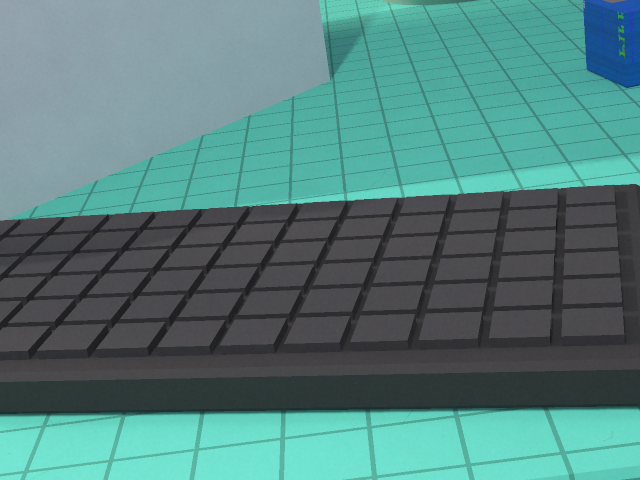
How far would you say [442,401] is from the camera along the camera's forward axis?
0.30 m

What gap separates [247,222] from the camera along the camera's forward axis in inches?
16.22

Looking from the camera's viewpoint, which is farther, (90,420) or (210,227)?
(210,227)

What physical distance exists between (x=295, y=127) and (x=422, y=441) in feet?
1.00

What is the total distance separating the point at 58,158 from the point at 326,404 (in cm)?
25.7

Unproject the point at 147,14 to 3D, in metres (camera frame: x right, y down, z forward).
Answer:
(-0.083, -0.109, 0.549)

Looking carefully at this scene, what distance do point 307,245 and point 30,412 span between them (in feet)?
0.35

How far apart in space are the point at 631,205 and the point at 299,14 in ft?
0.97

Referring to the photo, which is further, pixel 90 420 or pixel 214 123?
pixel 214 123

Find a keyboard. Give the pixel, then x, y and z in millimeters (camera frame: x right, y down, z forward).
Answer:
[327, 305], at (2, 19, 337)

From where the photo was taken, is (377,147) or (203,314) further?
(377,147)

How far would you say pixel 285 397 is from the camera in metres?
0.31

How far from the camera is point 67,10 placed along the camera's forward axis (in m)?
0.51

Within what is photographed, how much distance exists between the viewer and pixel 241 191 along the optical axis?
496mm

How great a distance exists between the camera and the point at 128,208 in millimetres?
497

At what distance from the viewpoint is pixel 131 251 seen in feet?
1.31

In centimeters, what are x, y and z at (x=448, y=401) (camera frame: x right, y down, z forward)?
(3.4, 4.3, 30.3)

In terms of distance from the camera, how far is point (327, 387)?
30.9 centimetres
